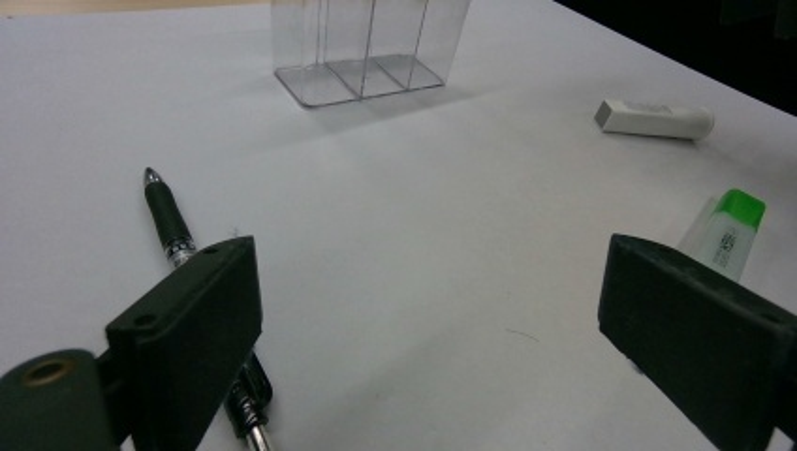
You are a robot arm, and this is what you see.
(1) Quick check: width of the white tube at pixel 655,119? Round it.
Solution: It measures about 0.02 m.
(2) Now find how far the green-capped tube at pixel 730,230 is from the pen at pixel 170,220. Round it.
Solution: About 0.30 m, straight-line.
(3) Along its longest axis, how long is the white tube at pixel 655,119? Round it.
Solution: My estimate is 0.09 m.
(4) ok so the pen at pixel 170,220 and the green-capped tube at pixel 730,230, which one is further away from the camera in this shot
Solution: The green-capped tube is the more distant one.
